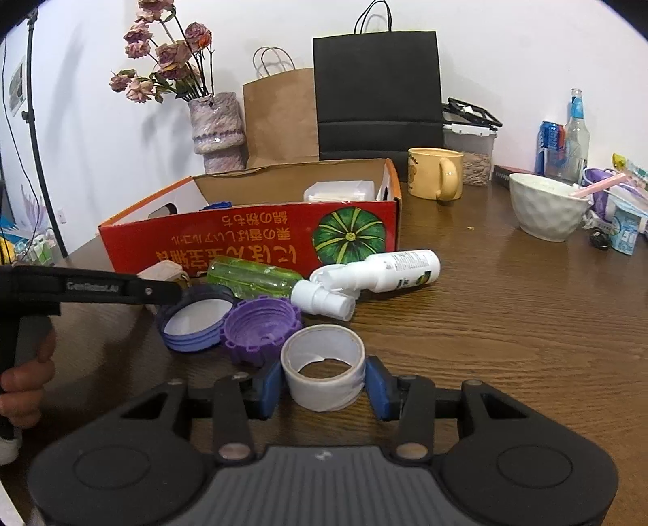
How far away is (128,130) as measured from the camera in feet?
2.563

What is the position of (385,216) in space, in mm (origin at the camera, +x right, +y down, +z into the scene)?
(45, -57, 220)

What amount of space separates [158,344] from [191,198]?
1.037 feet

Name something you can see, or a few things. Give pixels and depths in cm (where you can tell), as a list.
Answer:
- white tape roll (324, 372)
- purple cap (259, 328): 19.0 cm

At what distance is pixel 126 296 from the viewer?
5.99 inches

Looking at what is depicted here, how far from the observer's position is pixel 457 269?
0.855 ft

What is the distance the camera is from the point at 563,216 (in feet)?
0.871

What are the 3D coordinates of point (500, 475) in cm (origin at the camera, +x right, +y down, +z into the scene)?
(3.4, 3.5, 4.3)

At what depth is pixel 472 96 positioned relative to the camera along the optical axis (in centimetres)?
50.2

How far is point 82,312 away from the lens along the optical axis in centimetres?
25.5

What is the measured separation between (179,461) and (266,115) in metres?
0.727

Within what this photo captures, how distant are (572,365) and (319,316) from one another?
18.7 centimetres

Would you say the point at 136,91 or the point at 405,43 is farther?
the point at 136,91

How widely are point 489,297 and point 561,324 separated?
6.7cm

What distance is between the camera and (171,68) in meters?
0.450

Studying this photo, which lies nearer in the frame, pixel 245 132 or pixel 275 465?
pixel 275 465

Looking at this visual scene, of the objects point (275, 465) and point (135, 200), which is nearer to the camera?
point (275, 465)

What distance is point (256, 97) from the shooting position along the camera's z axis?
0.601 meters
